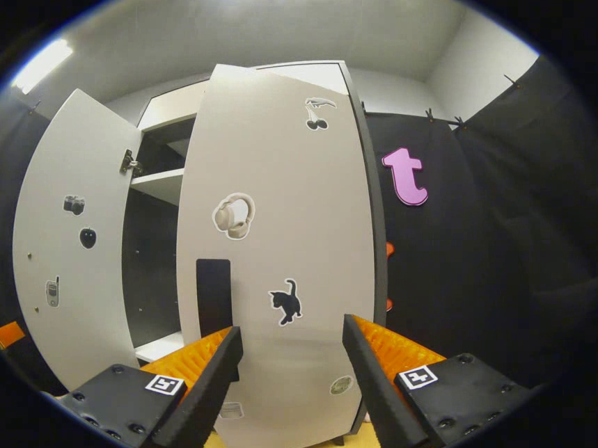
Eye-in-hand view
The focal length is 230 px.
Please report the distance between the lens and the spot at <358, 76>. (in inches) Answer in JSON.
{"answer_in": 65.0}

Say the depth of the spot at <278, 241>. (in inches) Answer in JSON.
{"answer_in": 11.3}

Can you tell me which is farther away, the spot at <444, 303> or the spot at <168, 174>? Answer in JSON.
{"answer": "spot at <444, 303>"}

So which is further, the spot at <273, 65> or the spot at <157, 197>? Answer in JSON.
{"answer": "spot at <157, 197>"}

